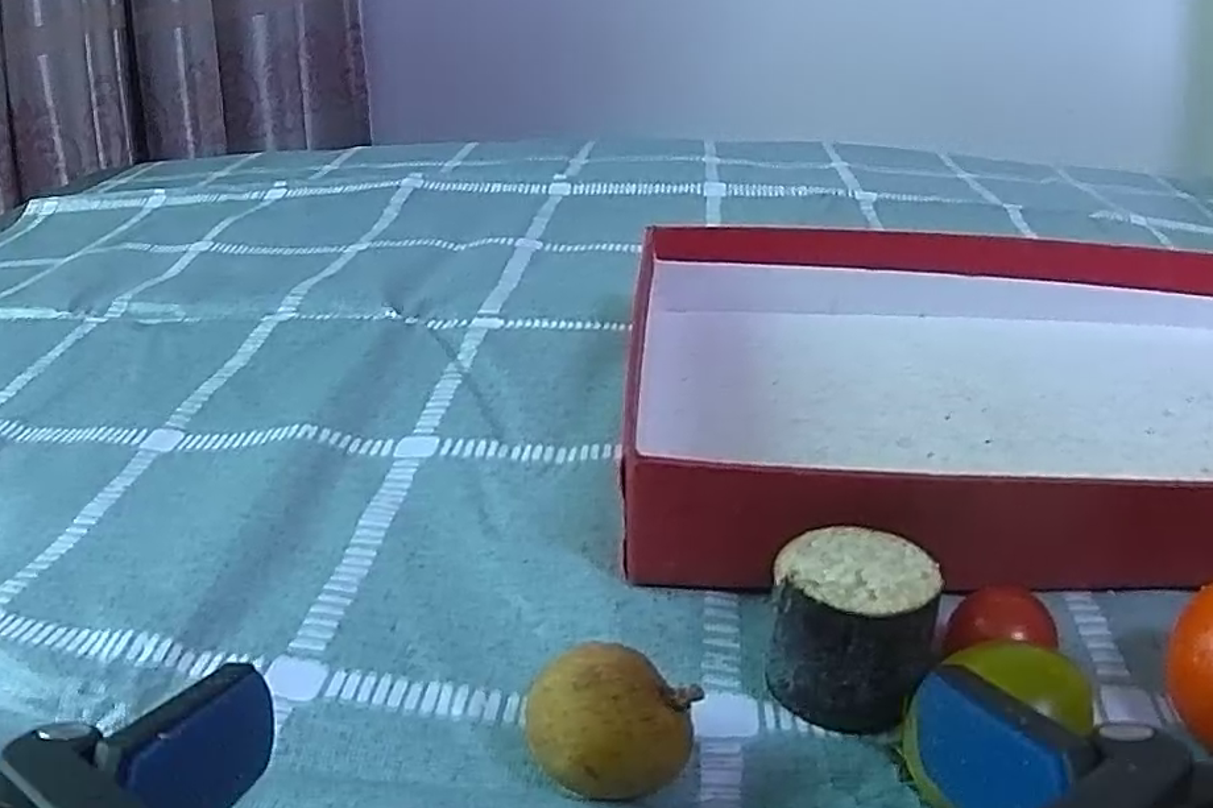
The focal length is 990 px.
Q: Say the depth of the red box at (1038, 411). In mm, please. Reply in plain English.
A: The distance from the camera to the red box at (1038, 411) is 303mm.
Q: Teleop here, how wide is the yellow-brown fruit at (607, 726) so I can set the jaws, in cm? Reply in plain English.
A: The yellow-brown fruit at (607, 726) has a width of 3.0cm.
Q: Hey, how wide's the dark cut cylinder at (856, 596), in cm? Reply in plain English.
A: Measured across, the dark cut cylinder at (856, 596) comes to 3.2cm.
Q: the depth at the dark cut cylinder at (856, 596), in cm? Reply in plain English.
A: The depth of the dark cut cylinder at (856, 596) is 17.6cm.
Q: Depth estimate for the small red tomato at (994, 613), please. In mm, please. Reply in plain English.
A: The small red tomato at (994, 613) sits 183mm from the camera.
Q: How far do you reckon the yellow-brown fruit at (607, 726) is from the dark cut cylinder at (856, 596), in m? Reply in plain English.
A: The straight-line distance between the yellow-brown fruit at (607, 726) and the dark cut cylinder at (856, 596) is 0.052m.
